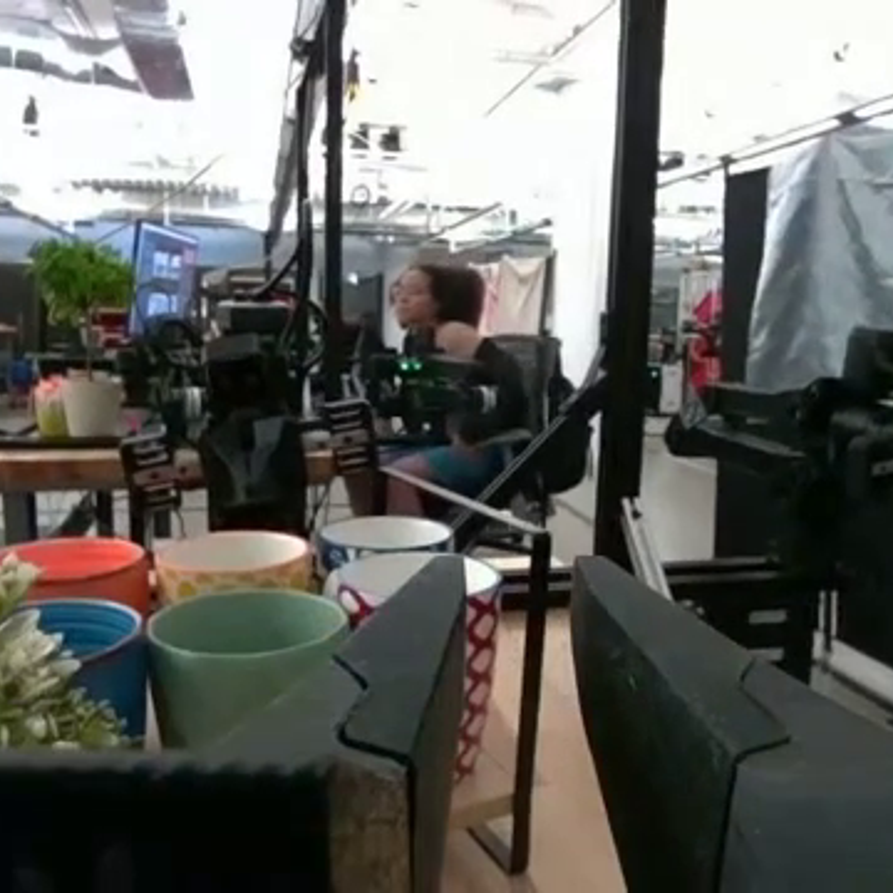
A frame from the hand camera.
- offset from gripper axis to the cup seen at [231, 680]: Left 9.7 cm / down 13.3 cm
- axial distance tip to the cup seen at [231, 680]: 16.5 cm
